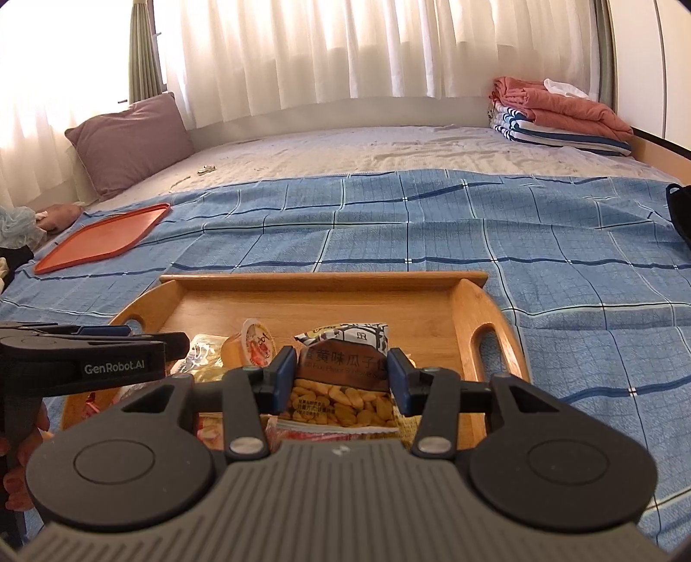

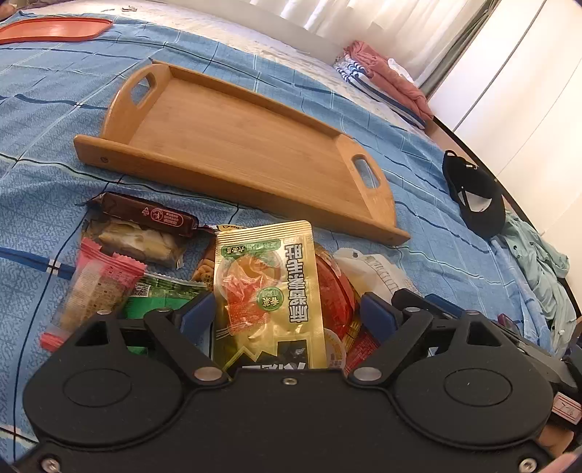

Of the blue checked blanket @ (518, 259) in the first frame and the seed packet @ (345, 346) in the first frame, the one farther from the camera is the blue checked blanket.
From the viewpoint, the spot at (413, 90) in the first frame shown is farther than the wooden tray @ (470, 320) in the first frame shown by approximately 97 centimetres.
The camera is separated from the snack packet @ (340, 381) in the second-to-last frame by 12 centimetres.
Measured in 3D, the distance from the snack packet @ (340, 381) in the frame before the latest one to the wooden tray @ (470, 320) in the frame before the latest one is 17 centimetres.
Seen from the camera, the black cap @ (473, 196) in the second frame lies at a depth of 73 centimetres.
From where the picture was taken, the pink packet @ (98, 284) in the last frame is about 12 centimetres away.
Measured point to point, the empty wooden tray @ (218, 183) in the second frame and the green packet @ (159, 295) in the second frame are 11 centimetres apart.
